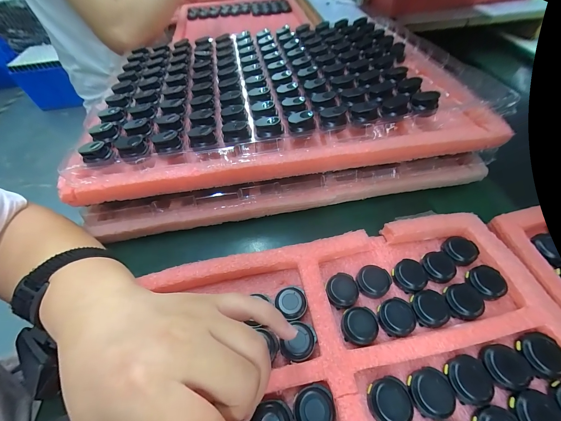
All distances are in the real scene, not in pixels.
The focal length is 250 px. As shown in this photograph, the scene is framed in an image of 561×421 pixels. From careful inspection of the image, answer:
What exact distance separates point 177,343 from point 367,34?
0.502 metres

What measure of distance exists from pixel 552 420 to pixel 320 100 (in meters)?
0.333

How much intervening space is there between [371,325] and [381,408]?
0.181 feet

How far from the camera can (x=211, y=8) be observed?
0.811 m

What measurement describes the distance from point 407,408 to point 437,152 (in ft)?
0.806

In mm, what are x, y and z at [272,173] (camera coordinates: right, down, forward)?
(-9, -40, 276)

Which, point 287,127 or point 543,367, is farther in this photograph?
point 287,127

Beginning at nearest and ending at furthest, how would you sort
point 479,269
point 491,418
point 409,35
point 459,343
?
1. point 491,418
2. point 459,343
3. point 479,269
4. point 409,35

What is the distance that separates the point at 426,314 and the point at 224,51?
1.534ft

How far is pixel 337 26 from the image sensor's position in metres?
0.452

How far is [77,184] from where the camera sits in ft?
0.843

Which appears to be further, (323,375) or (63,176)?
(63,176)

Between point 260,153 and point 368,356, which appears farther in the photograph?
point 260,153

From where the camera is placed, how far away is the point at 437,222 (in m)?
0.259

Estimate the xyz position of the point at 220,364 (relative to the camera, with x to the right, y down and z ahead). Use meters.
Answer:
(-0.031, 0.079, 0.129)

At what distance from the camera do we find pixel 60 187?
0.852 ft

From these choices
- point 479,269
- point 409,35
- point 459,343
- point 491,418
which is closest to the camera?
point 491,418

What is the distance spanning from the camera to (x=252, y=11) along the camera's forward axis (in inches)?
30.68

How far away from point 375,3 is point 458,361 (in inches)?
28.49

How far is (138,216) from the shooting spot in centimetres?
29.3

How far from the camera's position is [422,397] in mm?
180

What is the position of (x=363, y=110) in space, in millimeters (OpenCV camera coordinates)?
(93, -112, 281)

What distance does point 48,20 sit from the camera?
54.3cm
